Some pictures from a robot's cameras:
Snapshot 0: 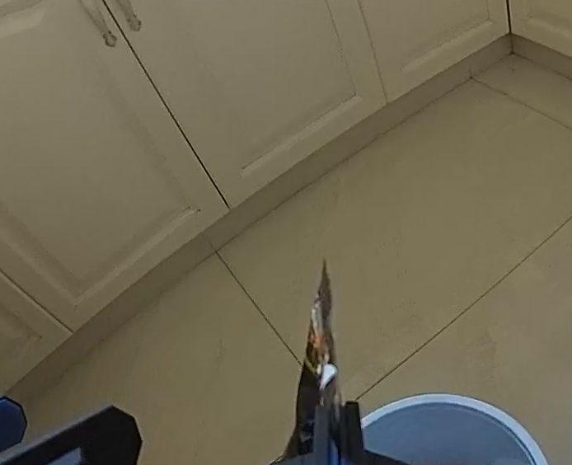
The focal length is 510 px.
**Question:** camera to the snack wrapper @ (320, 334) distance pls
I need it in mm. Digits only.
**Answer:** 130

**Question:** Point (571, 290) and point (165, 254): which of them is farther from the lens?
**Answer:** point (165, 254)

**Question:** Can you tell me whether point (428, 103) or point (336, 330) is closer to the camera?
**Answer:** point (336, 330)

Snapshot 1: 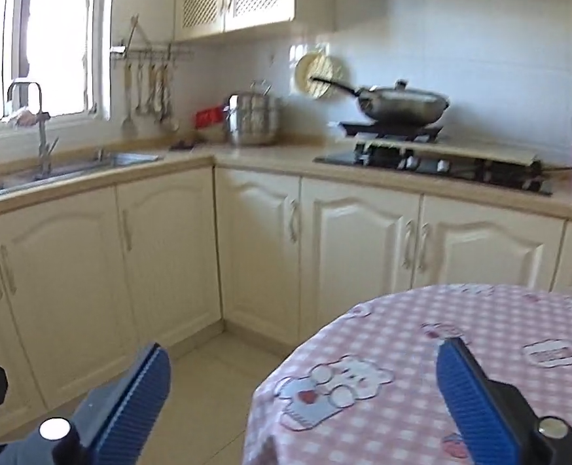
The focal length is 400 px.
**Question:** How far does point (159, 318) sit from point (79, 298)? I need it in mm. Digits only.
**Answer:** 362

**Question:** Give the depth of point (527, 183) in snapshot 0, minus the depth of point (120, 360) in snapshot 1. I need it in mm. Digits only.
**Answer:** -371

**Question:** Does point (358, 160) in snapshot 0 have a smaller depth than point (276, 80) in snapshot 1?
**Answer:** Yes

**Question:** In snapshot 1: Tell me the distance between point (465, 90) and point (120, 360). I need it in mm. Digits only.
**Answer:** 1675

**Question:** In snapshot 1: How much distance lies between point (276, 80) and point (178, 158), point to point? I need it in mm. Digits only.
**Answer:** 788

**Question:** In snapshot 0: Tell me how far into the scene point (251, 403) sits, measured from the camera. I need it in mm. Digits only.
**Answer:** 864

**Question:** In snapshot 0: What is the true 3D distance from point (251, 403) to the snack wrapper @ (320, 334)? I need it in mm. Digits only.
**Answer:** 787

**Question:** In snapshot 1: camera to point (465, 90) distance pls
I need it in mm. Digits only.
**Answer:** 1423

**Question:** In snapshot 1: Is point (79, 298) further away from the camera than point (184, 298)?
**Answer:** No

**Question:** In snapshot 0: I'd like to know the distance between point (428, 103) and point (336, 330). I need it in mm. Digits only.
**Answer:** 644

